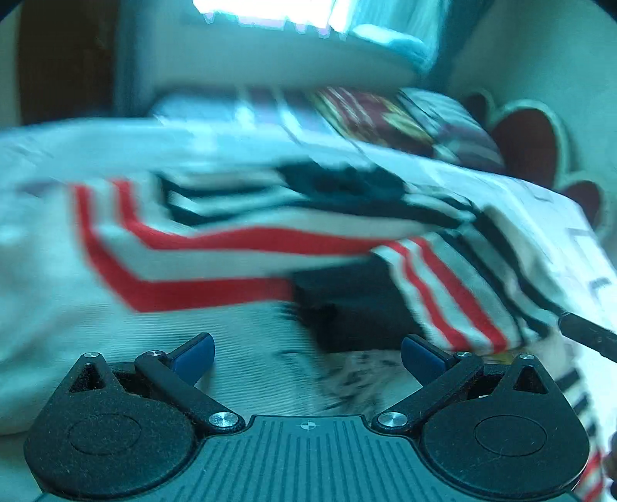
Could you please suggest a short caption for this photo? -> Striped garment on a bed
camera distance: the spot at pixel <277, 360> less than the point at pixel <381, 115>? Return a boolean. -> True
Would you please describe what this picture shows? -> A white garment with red and dark stripes lies spread out on a bed with pale bedding, with patterned fabric items and a bright window behind it and a black gripper in the foreground.
